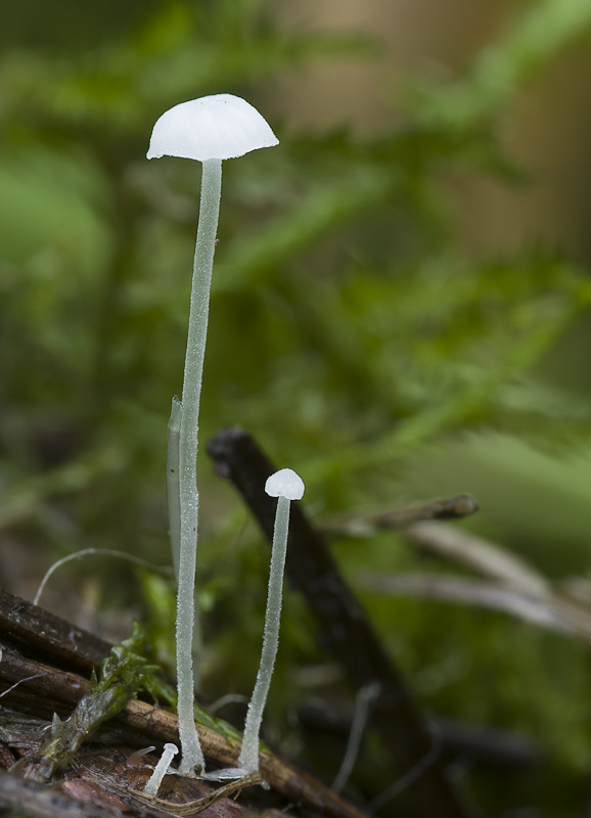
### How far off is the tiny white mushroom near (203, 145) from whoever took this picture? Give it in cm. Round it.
Roughly 4 cm.

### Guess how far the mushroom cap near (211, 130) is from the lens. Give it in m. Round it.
Maybe 0.04 m.

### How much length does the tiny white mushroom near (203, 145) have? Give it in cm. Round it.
2 cm end to end.

